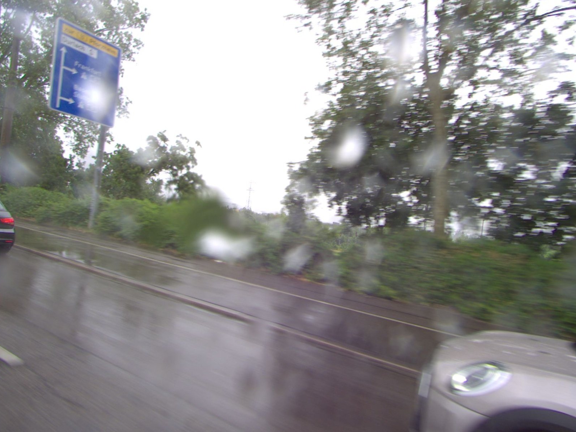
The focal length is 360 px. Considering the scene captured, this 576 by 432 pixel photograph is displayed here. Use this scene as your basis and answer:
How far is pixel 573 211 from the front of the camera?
1053cm

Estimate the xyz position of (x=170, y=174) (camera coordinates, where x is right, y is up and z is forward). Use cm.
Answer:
(-856, 287, 2570)

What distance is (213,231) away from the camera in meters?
12.1

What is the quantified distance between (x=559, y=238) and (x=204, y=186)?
69.7 feet

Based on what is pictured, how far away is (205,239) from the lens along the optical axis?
11.9 m

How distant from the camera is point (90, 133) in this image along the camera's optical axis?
25502 mm

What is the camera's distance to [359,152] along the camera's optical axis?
10.8m

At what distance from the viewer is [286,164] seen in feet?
39.2

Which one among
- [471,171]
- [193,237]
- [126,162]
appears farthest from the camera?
[126,162]

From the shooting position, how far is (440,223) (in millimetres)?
10043

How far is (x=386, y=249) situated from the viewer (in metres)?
9.77

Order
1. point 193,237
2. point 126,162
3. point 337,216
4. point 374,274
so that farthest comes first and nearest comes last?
point 126,162
point 337,216
point 193,237
point 374,274

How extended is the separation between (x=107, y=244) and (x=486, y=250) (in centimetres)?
1130

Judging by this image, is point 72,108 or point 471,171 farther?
point 72,108

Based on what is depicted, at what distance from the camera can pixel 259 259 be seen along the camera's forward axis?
10572mm

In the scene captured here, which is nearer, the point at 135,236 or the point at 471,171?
the point at 471,171

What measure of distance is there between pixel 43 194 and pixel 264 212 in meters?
14.7

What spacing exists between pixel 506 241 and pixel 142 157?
21368mm

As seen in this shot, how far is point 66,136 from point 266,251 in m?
23.9

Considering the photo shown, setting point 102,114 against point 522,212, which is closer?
point 522,212

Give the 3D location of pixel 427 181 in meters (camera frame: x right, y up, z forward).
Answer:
(4.84, 1.14, 12.55)

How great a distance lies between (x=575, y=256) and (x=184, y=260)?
1066cm

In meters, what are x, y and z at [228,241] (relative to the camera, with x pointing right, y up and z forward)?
(-2.02, -0.82, 11.80)
